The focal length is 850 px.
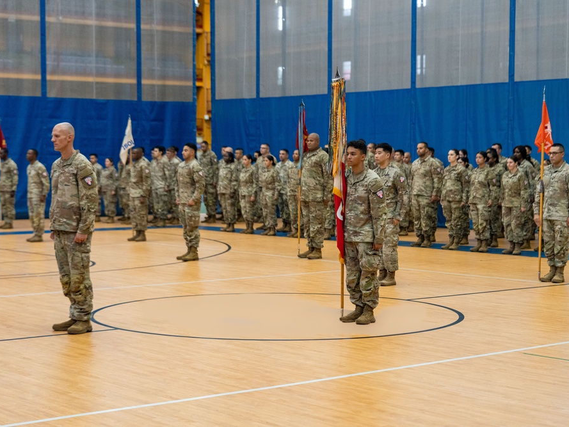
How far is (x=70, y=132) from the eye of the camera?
26.8 ft

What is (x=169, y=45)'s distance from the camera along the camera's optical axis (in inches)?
1089

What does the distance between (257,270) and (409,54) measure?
35.6 feet

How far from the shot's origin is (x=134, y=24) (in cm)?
2689

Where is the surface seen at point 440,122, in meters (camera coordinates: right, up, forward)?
(3.97, 2.31, 21.54)

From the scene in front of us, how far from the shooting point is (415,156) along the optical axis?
72.3 feet

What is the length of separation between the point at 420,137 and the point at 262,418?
1734 centimetres

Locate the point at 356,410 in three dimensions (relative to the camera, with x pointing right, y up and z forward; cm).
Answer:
(47, -130, 557)

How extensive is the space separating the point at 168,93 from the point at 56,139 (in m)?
20.0

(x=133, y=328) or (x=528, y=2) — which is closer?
(x=133, y=328)

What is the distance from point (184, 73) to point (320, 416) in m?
23.8

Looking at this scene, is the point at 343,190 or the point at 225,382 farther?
the point at 343,190

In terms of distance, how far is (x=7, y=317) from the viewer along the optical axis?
29.6 feet

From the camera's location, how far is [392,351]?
739 cm

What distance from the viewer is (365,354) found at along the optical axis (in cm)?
727

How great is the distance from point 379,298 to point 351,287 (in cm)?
177

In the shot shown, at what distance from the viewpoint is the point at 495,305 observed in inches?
390

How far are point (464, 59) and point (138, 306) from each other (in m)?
13.8

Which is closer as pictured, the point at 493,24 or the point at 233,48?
the point at 493,24

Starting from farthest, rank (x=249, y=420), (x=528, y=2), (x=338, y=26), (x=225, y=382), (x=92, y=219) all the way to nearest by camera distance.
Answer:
(x=338, y=26) → (x=528, y=2) → (x=92, y=219) → (x=225, y=382) → (x=249, y=420)

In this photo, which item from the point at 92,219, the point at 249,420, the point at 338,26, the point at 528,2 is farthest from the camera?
the point at 338,26

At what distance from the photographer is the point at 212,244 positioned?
1776cm

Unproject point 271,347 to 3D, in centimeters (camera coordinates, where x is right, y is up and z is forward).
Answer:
(-12, -120, 755)
